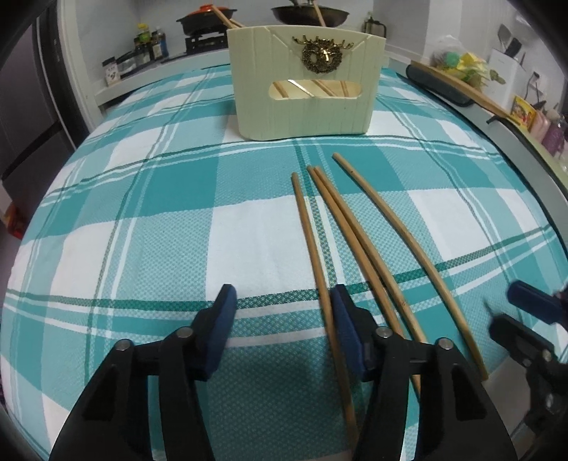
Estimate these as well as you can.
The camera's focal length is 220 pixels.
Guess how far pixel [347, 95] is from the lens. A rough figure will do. 187 mm
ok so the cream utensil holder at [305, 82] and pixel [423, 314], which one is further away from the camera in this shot The cream utensil holder at [305, 82]
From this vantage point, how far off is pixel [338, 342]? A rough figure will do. 103 mm
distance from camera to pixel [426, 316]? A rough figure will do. 109 mm
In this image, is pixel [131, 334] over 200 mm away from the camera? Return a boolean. False
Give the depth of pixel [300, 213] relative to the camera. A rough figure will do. 156 mm
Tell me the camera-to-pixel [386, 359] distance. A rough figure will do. 60 mm
